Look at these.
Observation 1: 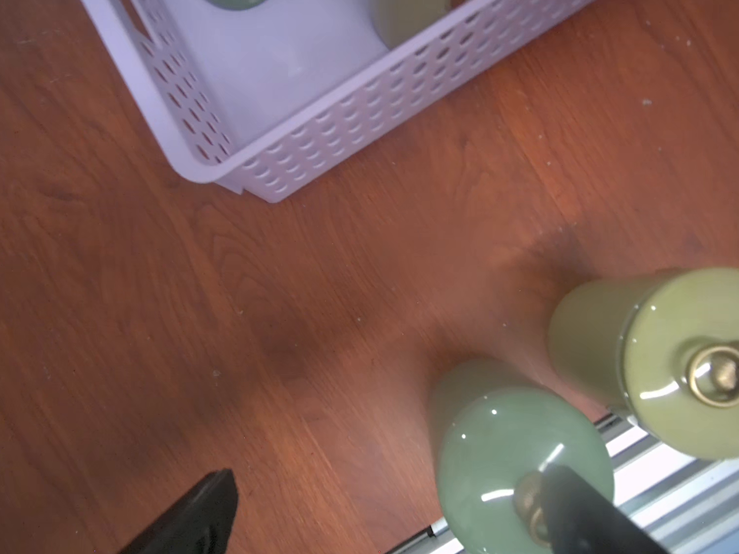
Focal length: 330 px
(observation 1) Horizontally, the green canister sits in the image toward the right.
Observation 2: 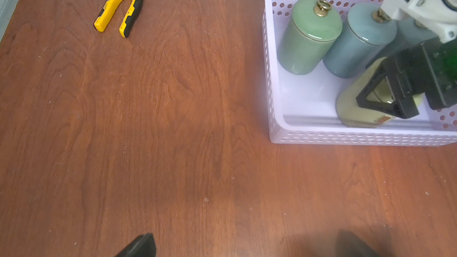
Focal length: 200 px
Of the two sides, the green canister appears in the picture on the right.
